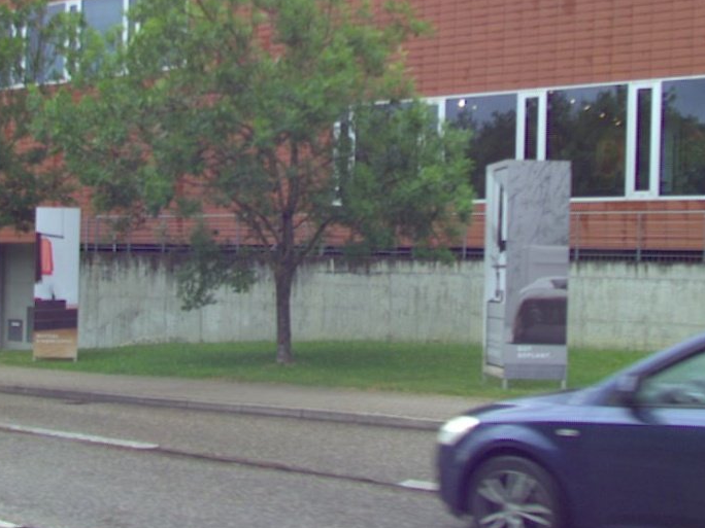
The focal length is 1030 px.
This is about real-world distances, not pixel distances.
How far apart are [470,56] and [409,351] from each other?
8.24 meters

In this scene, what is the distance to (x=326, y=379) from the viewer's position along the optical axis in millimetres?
15930

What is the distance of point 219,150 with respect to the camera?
16.1 metres

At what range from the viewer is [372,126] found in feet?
54.4

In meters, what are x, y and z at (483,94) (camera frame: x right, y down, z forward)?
(3.04, -3.94, 25.14)

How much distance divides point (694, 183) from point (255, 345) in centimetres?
1276

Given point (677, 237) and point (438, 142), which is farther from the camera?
point (677, 237)

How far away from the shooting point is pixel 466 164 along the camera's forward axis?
17.1 metres

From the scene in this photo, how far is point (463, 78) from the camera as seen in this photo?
2536 centimetres

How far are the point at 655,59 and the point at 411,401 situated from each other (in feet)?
42.2

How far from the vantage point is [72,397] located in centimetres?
1532

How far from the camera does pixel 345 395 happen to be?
47.5 feet

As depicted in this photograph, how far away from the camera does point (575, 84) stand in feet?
78.9

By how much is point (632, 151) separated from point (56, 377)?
43.9 feet

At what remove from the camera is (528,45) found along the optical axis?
2460 cm

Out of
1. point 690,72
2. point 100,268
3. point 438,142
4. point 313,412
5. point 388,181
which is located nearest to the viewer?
point 313,412

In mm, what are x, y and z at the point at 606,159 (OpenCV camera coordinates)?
(6817, -2770, 29166)

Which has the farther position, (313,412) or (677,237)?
(677,237)

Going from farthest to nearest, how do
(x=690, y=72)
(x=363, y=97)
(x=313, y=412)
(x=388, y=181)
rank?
(x=690, y=72) → (x=363, y=97) → (x=388, y=181) → (x=313, y=412)

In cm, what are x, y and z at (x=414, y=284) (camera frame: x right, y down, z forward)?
(137, 46, 2398)

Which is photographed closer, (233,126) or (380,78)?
(233,126)

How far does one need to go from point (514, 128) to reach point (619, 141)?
565 centimetres

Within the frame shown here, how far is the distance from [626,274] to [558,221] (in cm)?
743
